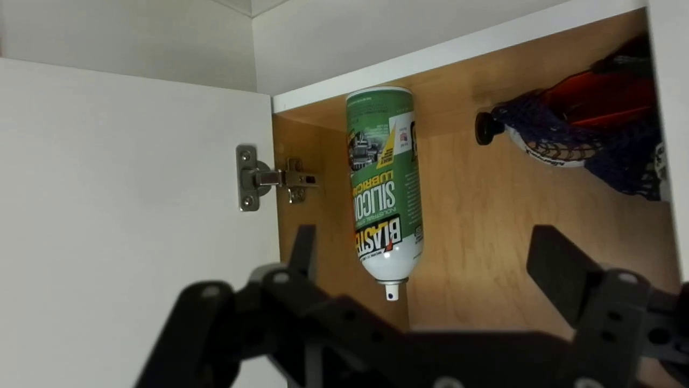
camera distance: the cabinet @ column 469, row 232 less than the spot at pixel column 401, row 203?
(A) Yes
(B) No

B

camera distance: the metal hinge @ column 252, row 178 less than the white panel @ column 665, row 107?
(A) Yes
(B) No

B

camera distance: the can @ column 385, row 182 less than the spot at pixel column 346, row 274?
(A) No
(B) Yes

B

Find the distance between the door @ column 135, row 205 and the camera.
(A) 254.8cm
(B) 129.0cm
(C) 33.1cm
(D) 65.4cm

C

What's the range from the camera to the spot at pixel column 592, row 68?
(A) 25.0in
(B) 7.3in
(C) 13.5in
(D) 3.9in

C

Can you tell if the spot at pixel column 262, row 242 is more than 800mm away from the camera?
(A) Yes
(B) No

B

